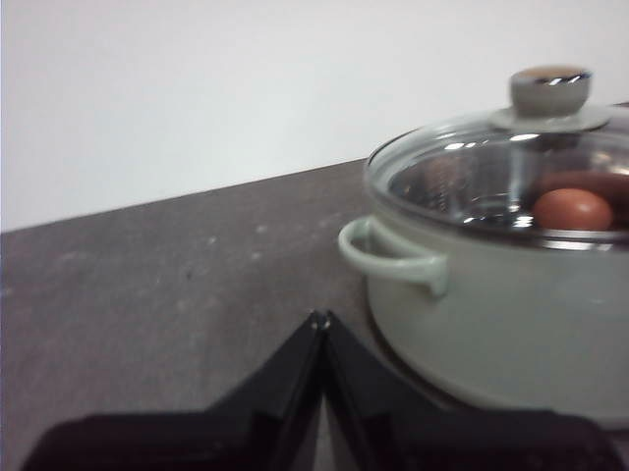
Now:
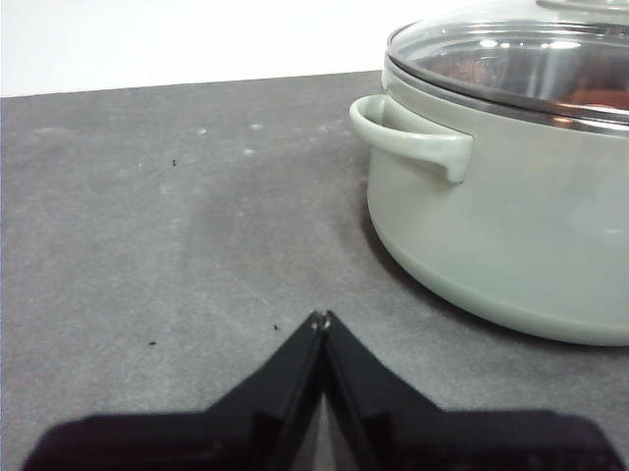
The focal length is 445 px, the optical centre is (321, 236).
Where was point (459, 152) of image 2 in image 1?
[439, 271]
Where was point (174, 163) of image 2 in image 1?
[188, 276]
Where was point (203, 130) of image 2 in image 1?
[214, 238]
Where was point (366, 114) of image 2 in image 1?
[354, 237]
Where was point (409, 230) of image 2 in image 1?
[408, 334]
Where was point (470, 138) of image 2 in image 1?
[446, 257]
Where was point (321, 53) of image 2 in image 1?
[315, 150]
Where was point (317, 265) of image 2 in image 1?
hidden
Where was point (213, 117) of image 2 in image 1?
[221, 224]
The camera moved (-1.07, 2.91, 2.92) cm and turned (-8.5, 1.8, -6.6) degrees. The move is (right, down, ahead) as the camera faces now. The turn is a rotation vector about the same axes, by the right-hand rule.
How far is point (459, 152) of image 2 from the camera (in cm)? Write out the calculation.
In image 1: (439, 271)
Lens distortion: small
With the camera's turn undone = (439, 271) rotated by (8.5, -1.8, 6.6) degrees = (423, 217)
Disparity in y = 217 − 152 = 65 px
Pixels from centre = 217 − 236 = -19 px
Depth = (focal length × move down − pixels from centre × move ahead) ÷ disparity = (445 × 2.91 − (-19) × 2.92) ÷ 65 = (1294.95 − (-55.48)) ÷ 65 = 1350.43 ÷ 65 = 20.8 cm
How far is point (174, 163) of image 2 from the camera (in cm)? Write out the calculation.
In image 1: (188, 276)
Lens distortion: small
With the camera's turn undone = (188, 276) rotated by (8.5, -1.8, 6.6) degrees = (173, 194)
Disparity in y = 194 − 163 = 31 px
Pixels from centre = 194 − 236 = -42 px
Depth = (focal length × move down − pixels from centre × move ahead) ÷ disparity = (445 × 2.91 − (-42) × 2.92) ÷ 31 = (1294.95 − (-122.64)) ÷ 31 = 1417.59 ÷ 31 = 45.7 cm
